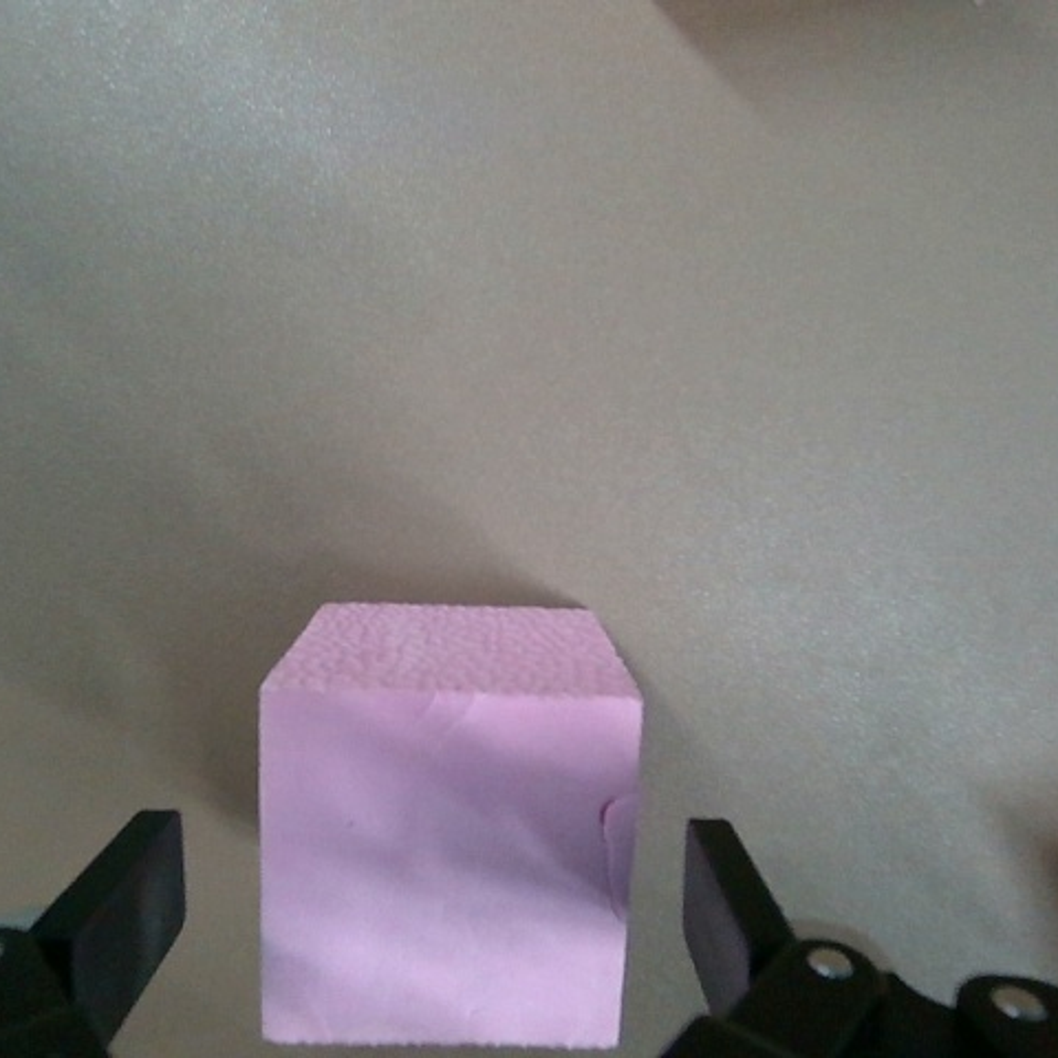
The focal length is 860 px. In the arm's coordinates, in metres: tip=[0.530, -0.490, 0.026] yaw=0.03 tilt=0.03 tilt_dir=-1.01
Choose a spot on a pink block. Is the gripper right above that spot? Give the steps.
Pink block: at (446, 836)
Where the gripper would land: (436, 861)
Offset right in the image ≈ 0.003 m
Offset up in the image ≈ 0.017 m
Image right, in the arm's axes = (cos(yaw), sin(yaw)) = (cos(0.03), sin(0.03)) = (1.000, 0.030)
Image up, in the arm's axes = (-sin(yaw), cos(yaw)) = (-0.030, 1.000)
Move = offset right × image right + offset up × image up = 0.003 × (1.000, 0.030) + 0.017 × (-0.030, 1.000) = (0.002, 0.017) m
New position = tip + move = (0.530, -0.490) + (0.002, 0.017) = (0.532, -0.473) m
Distance to move = √(0.002² + 0.017²) = 0.017 m
Lined up (within 0.02 m)? 0.017 < 0.02, so yes
